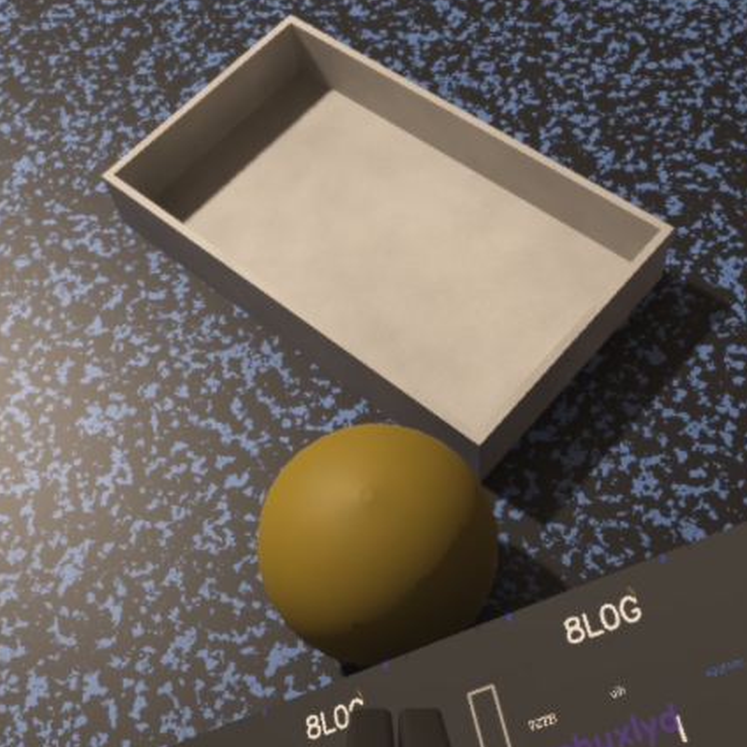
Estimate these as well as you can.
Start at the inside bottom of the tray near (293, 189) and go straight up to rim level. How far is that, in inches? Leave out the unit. 1
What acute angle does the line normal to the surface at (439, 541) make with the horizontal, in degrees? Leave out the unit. 53
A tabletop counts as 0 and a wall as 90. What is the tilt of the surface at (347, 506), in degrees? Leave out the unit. 9
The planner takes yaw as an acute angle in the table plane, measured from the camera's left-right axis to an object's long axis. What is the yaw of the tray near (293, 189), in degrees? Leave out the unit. 41
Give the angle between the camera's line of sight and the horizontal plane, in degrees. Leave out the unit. 59
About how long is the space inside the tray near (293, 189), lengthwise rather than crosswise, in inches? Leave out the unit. 7
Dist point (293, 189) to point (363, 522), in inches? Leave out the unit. 7
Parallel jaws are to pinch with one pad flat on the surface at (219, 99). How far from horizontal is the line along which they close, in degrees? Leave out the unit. 1
